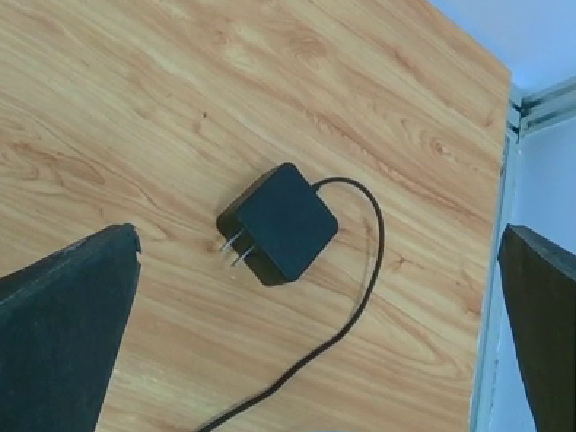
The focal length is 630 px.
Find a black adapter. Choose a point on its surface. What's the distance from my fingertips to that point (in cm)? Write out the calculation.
Where the fingertips would meet: pixel (316, 240), depth ~ 14.9 cm
Black adapter: pixel (276, 224), depth ~ 41.4 cm
Ahead = object depth - fingertip depth = 41.4 - 14.9 = 26.5 cm
Right of the fingertips ~ -3.7 cm
Down from the fingertips ~ 2.4 cm
Total distance = sqrt(ahead**2 + right**2 + down**2) = sqrt(26.5**2 + (-3.7)**2 + 2.4**2) = 26.9 cm
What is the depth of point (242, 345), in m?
0.41
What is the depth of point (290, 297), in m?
0.44
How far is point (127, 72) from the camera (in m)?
0.41
